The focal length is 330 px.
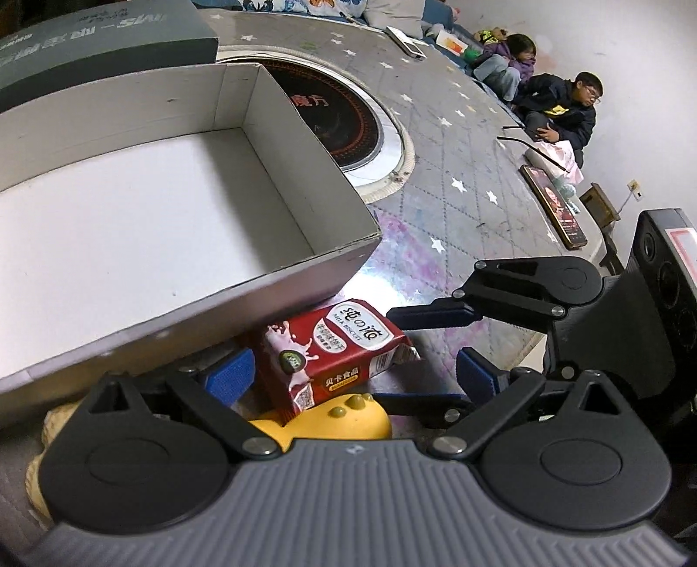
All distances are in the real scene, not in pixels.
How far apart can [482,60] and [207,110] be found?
2514 mm

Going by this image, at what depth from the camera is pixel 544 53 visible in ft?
6.342

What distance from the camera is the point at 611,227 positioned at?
1966 millimetres

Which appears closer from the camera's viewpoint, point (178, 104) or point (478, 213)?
point (178, 104)

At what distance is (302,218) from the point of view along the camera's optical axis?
0.224 metres

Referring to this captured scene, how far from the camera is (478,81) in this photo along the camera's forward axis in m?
1.854

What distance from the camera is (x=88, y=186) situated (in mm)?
169

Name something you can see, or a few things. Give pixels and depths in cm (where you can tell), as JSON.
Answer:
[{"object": "open white box", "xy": [174, 196], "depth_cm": 19.7}, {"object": "red biscuit packet", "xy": [330, 349], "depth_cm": 14.9}, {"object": "phone", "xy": [553, 204], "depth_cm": 45.9}, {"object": "grey box lid", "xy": [87, 47]}, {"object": "yellow toy", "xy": [340, 418]}, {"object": "round black cooktop", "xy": [348, 117], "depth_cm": 34.2}]

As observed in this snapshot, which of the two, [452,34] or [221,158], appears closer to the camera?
[221,158]

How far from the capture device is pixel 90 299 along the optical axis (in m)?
0.143

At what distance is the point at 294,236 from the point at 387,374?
113 millimetres

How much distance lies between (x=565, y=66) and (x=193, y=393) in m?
3.068

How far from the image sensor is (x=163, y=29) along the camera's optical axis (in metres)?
0.192

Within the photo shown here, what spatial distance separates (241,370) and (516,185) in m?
0.477

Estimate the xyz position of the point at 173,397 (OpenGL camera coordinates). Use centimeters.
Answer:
(-4.9, -3.3, -7.4)

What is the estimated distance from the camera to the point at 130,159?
0.636 ft

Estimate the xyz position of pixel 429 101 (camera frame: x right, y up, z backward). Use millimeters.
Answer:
(124, 282, -470)

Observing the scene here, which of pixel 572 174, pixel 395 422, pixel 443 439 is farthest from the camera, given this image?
pixel 572 174
